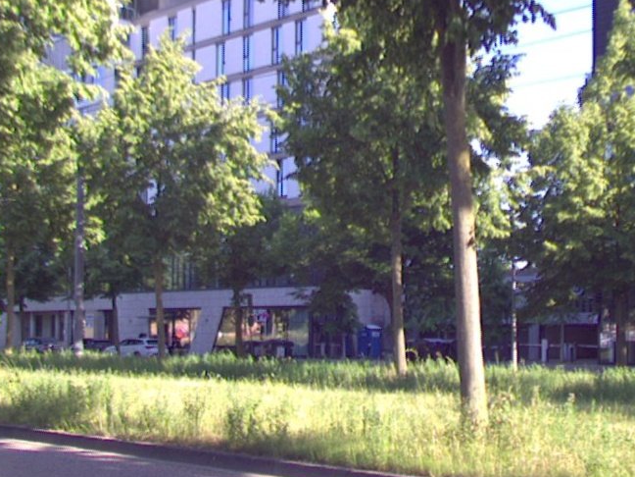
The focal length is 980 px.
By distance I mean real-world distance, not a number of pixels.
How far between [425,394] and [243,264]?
25758mm

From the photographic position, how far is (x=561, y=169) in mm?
32231

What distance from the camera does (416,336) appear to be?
69.2m

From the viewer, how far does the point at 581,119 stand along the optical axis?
33222 mm

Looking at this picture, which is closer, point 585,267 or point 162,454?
point 162,454

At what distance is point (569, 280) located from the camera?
3263 cm

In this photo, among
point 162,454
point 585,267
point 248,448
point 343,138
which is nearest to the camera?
point 248,448

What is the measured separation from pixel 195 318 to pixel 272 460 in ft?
200

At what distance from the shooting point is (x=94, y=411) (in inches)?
530

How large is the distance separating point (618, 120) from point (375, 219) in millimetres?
10129

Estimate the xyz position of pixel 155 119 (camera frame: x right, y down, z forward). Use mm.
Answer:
(-5057, -3618, 31404)

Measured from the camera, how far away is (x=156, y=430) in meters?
11.8

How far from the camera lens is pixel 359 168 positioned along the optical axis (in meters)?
23.5

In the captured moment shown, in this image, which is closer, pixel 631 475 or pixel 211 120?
pixel 631 475

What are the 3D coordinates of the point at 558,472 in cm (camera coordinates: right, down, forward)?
(209, 197, 826)

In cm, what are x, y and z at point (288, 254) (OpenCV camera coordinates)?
(-115, 70, 4073)

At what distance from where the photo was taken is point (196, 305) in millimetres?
70189

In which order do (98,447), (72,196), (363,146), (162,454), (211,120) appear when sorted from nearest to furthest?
1. (162,454)
2. (98,447)
3. (363,146)
4. (211,120)
5. (72,196)

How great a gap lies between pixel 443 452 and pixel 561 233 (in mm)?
22696

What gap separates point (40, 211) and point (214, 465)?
1131 inches

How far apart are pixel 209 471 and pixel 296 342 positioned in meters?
53.2

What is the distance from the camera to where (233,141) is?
1243 inches

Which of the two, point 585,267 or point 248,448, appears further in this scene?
point 585,267
